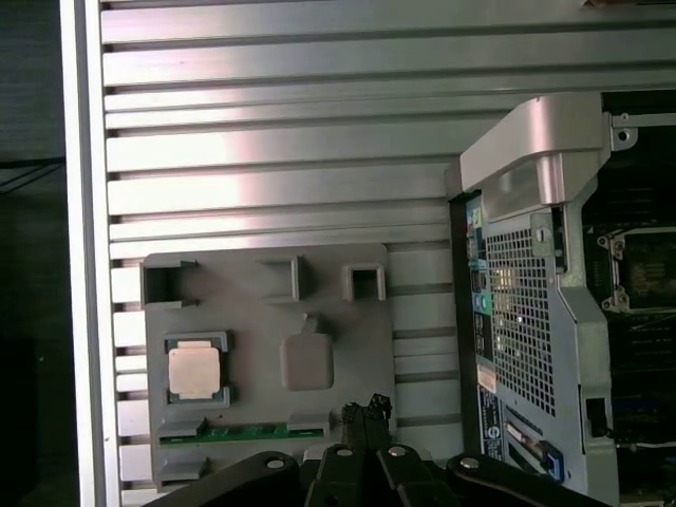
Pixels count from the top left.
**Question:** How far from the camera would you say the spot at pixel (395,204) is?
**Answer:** 38.3 centimeters

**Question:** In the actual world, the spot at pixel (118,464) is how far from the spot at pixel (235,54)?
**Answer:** 38.8 centimeters

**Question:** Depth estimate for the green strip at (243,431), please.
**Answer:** 35.4 centimeters

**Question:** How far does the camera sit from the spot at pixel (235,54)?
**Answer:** 38.4 centimeters

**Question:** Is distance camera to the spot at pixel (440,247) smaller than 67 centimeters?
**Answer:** yes

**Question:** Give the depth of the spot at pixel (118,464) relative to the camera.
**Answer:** 37.3 centimeters

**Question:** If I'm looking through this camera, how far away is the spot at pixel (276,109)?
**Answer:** 38.3 centimeters

